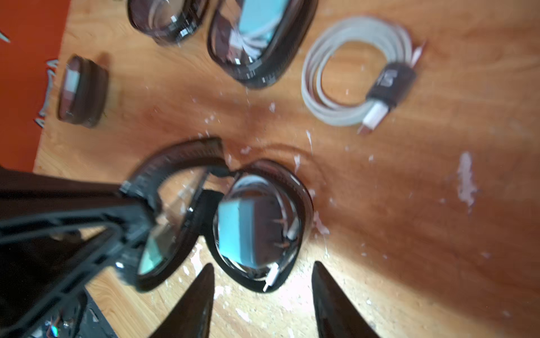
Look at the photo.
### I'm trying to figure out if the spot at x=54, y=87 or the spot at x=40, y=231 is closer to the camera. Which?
The spot at x=40, y=231

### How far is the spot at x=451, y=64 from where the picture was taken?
11.8 centimetres

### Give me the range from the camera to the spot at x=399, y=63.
11.6 centimetres

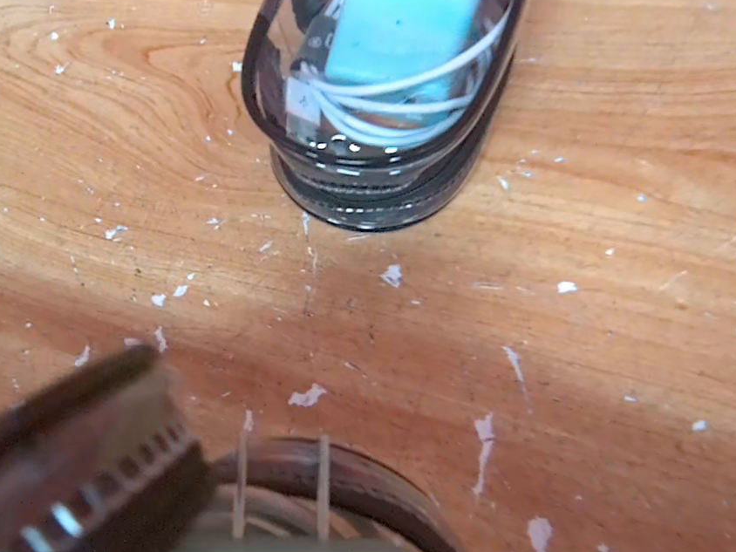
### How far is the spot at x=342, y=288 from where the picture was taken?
19.1 centimetres

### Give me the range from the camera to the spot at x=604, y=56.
21.3 centimetres

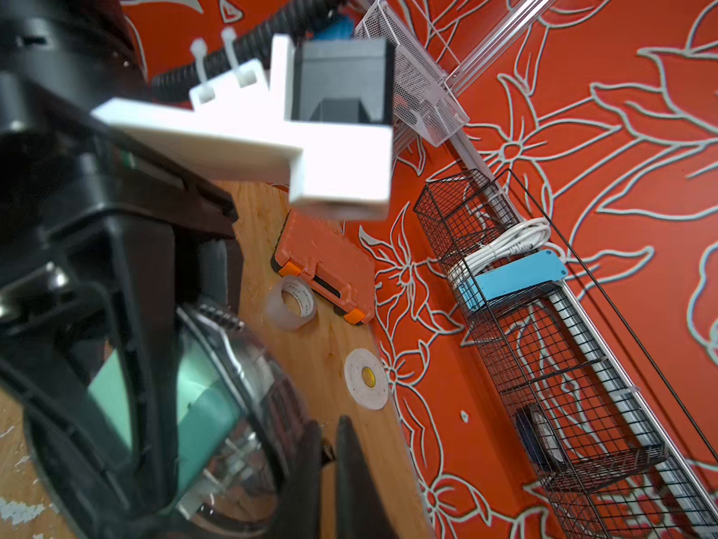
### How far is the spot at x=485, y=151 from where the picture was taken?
68.8 centimetres

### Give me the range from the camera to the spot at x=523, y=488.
56.1 centimetres

